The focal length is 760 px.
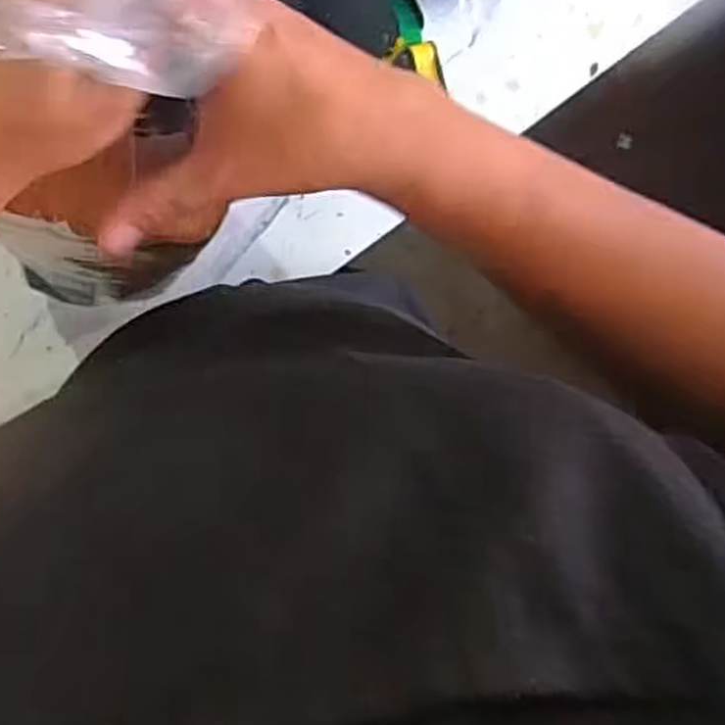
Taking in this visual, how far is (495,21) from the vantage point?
637mm

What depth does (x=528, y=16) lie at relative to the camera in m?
0.644

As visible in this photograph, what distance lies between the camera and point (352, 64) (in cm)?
27.7

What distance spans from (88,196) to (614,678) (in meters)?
0.229

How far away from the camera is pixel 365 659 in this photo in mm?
192

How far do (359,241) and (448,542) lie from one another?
1.363ft

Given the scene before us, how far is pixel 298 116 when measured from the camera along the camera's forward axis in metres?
0.262

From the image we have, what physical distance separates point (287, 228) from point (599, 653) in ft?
1.428

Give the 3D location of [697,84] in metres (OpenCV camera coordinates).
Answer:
(0.712, -0.638, 1.857)

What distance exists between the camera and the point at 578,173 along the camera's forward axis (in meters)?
0.308

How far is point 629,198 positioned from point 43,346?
0.402m

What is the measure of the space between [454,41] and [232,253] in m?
0.255

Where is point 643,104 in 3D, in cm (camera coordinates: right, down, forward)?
(63.3, -63.0, 195.1)

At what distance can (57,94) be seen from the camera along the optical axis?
0.199 metres

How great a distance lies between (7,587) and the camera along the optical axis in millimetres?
201

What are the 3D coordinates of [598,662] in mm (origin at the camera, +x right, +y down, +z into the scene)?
(46, 61, 194)

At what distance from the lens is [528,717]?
18.2 cm
